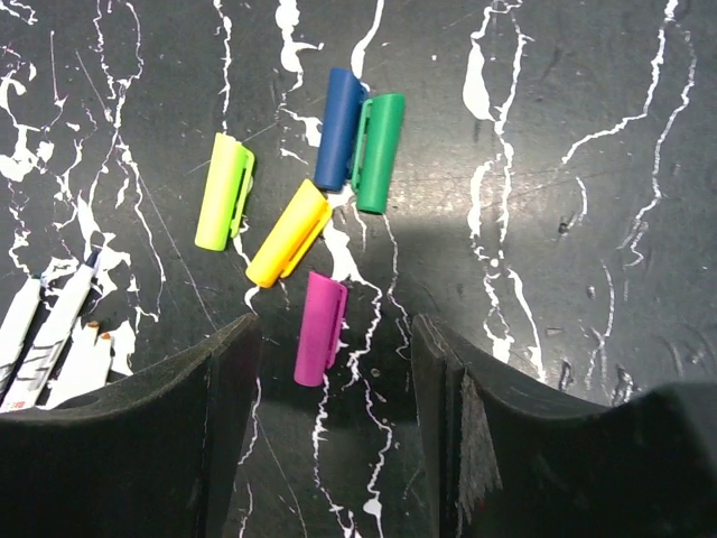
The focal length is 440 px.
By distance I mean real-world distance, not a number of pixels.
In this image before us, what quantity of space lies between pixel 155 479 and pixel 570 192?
6.11 inches

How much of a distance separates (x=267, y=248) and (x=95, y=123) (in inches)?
3.40

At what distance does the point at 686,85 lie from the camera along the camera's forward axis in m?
0.154

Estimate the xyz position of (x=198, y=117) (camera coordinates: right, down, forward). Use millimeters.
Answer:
(-61, -60, 168)

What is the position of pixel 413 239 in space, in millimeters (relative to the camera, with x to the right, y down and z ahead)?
(20, -13, 165)

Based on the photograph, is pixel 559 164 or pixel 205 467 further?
pixel 559 164

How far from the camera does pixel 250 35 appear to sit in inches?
6.46

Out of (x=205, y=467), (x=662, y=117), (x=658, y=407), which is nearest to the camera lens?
(x=658, y=407)

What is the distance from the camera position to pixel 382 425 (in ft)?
0.565

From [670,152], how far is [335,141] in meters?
0.120

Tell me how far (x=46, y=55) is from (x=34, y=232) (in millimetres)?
70

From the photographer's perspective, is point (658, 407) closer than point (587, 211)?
Yes

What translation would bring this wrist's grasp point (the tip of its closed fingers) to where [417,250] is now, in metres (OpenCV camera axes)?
(0.030, -0.025, 0.016)

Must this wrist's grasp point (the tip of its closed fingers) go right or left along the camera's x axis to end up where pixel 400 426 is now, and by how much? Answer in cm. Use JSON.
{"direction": "right", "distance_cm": 2.4}

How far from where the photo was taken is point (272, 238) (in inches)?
6.31

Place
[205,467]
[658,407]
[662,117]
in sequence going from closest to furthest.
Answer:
1. [658,407]
2. [205,467]
3. [662,117]

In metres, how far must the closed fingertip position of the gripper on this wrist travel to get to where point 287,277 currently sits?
0.032

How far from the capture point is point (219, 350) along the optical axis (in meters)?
0.105

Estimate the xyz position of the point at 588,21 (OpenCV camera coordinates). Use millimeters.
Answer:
(81, -89, 155)

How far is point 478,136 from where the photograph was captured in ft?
0.527

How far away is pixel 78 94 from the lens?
0.171 metres

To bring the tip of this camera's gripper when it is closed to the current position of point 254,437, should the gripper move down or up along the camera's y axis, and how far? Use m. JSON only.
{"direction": "down", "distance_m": 0.049}

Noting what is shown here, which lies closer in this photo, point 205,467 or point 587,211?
point 205,467

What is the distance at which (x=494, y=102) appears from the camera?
0.159 meters

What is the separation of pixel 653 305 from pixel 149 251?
19.3 cm

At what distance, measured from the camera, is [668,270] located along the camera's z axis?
0.159 m

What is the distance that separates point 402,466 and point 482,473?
0.364ft
